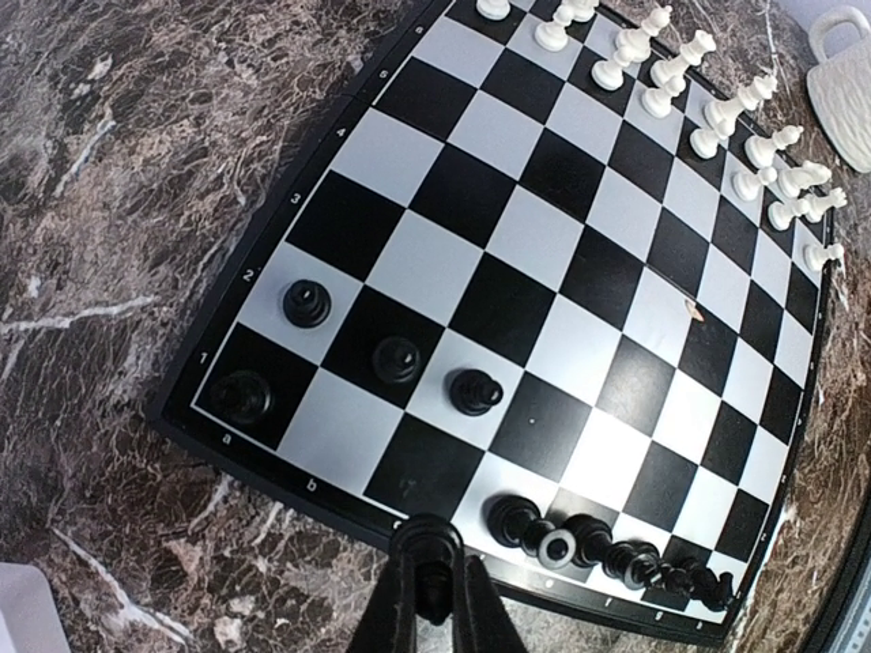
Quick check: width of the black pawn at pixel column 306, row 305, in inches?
approximately 0.6 inches

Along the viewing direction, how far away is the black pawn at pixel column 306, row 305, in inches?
approximately 5.7 inches

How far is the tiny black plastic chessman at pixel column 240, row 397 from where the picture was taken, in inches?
approximately 5.4 inches

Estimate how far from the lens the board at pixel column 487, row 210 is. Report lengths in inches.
approximately 6.6 inches

